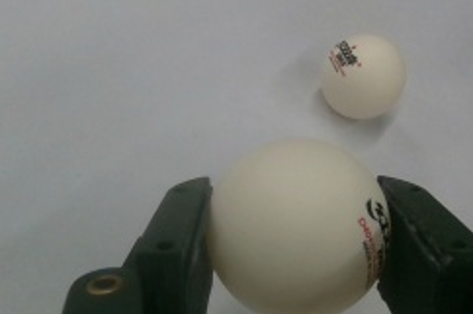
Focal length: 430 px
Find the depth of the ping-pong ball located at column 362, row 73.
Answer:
7.3 in
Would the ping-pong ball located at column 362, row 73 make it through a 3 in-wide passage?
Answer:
yes
